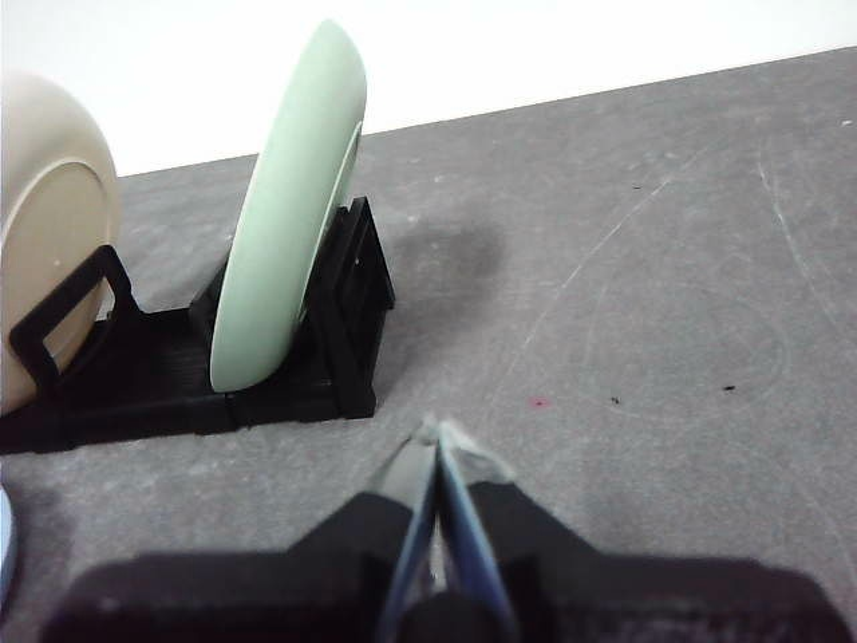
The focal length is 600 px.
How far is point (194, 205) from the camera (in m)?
0.67
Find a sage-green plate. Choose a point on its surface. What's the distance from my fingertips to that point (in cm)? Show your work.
Where the fingertips would meet: at (438, 436), depth ~ 13.4 cm
Sage-green plate: at (304, 164), depth ~ 23.8 cm
Ahead = object depth - fingertip depth = 23.8 - 13.4 = 10.4 cm
Right of the fingertips ~ -5.3 cm
Down from the fingertips ~ -8.7 cm
Distance = sqrt(ahead**2 + right**2 + down**2) = sqrt(10.4**2 + (-5.3)**2 + (-8.7)**2) = 14.6 cm
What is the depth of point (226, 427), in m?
0.34
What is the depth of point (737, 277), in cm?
36.0
